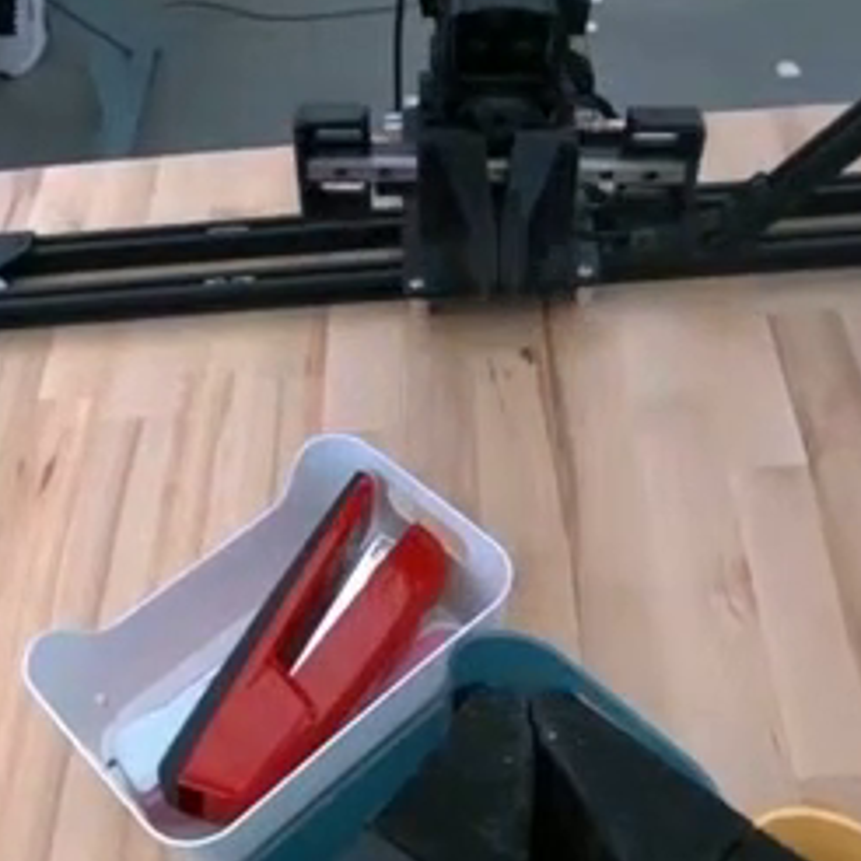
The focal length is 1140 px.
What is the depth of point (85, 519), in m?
0.658
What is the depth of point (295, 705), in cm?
48.3
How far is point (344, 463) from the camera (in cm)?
56.7
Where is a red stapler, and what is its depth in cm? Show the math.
Location: (334, 628)
Edge pixels: (252, 626), (362, 701)
Size in the image = √((362 − 252)² + (701 − 626)²) = 133 px
Physical size ≈ 5.9 cm
Depth = focal length × physical size ÷ size in the image = 1140 × 5.9 ÷ 133 = 50.6 cm
